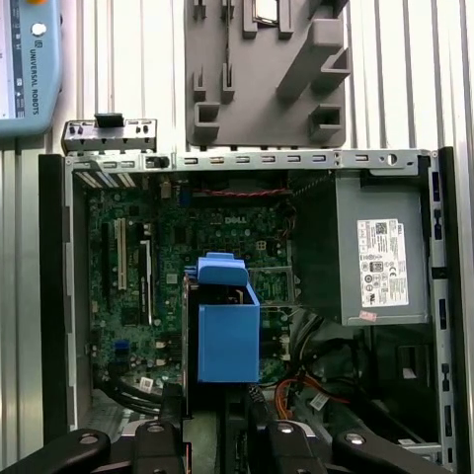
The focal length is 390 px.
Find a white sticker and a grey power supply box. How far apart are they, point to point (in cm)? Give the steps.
White sticker: at (380, 237), depth ~ 34.7 cm
Grey power supply box: at (360, 252), depth ~ 34.7 cm
Gap in the image plane ~ 2.3 cm
Depth gap = 34.7 - 34.7 = 0.0 cm
Straight-line distance = sqrt(gap in the image plane**2 + depth gap**2) = sqrt(2.3**2 + 0.0**2) = 2.3 cm
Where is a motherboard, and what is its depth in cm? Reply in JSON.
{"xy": [149, 234], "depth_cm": 42.3}
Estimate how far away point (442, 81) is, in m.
0.52
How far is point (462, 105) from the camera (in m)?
0.52
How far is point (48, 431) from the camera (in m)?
0.32
